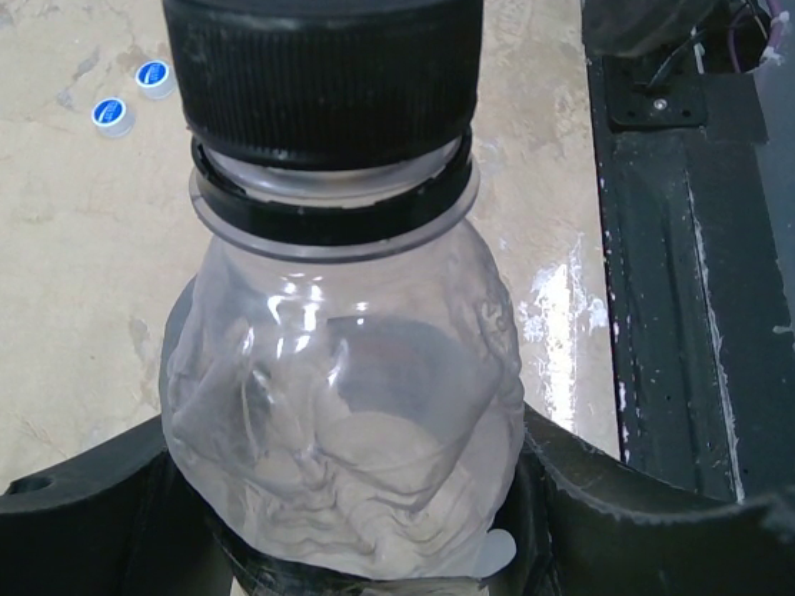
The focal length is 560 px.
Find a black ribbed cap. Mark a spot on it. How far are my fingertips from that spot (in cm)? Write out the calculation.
Where the fingertips would meet: pixel (364, 381), depth ≈ 14.8 cm
Black ribbed cap: pixel (326, 55), depth ≈ 4.4 cm
Forward = object depth - fingertip depth = 4.4 - 14.8 = -10.4 cm
Right of the fingertips ≈ 0.3 cm
Down from the fingertips ≈ -4.3 cm
Straight-line distance = sqrt(forward^2 + right^2 + down^2) = sqrt((-10.4)^2 + 0.3^2 + (-4.3)^2) = 11.3 cm
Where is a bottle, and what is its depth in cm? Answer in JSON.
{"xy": [343, 402], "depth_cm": 6.2}
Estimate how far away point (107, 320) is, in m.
0.403
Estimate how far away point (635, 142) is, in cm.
41.9
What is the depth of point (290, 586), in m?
0.080
